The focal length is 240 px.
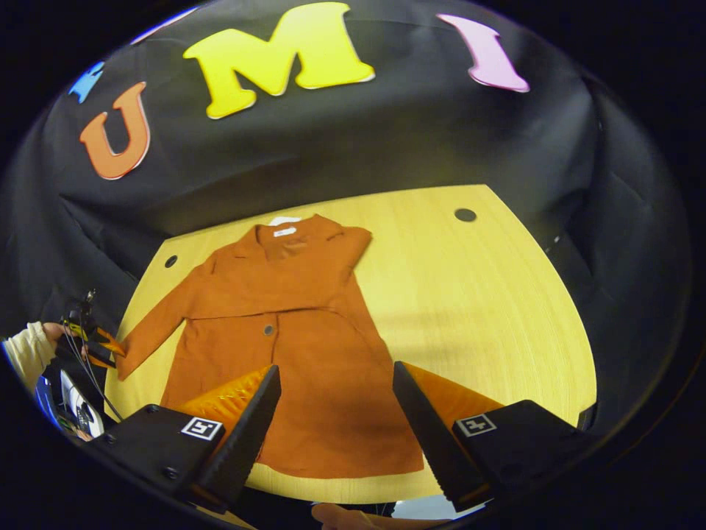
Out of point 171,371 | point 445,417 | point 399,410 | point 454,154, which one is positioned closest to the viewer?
point 445,417

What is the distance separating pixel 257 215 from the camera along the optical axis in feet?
2.188

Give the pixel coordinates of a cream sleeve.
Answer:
[28, 350]

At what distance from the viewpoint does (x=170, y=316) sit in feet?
1.422

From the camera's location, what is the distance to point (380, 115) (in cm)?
40.8

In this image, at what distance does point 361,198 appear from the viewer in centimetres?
63.7

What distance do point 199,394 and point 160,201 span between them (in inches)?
23.50

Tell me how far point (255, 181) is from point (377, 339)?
50.3 cm

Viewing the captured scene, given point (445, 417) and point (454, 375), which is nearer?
point (445, 417)

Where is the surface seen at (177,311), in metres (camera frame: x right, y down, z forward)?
(-0.414, 0.124, 0.440)

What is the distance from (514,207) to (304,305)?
725 millimetres

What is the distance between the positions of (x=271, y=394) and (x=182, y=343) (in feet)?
1.380

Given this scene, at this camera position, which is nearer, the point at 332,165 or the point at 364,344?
the point at 364,344

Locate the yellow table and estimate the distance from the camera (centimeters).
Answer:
[489,308], 34.8 centimeters

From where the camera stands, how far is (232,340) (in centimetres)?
36.9

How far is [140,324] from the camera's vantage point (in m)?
0.428

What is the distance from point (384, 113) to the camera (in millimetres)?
405

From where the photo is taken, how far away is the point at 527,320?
313 millimetres

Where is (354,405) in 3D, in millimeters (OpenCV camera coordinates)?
(5, 216, 271)

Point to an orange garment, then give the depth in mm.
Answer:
(298,346), 349 mm
